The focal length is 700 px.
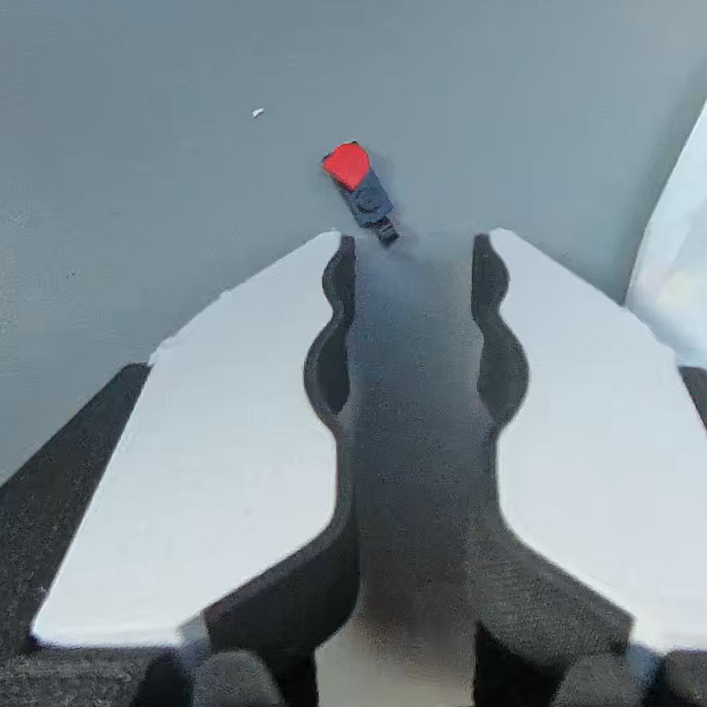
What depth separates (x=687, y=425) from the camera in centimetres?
8.2

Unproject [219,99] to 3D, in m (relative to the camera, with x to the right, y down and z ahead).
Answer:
(-0.026, -0.053, 0.141)

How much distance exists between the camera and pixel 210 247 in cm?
14.4

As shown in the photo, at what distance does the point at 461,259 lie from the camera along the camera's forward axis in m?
0.148

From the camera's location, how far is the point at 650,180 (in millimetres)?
150

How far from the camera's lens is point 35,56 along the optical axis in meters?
0.137

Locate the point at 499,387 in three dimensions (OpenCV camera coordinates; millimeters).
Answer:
(22, 4, 102)

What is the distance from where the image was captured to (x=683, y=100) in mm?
149

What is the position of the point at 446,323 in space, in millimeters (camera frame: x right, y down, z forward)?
(21, -8, 149)

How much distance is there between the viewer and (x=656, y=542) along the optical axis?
70 millimetres

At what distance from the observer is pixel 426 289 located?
0.487 ft

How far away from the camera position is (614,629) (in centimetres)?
6.4
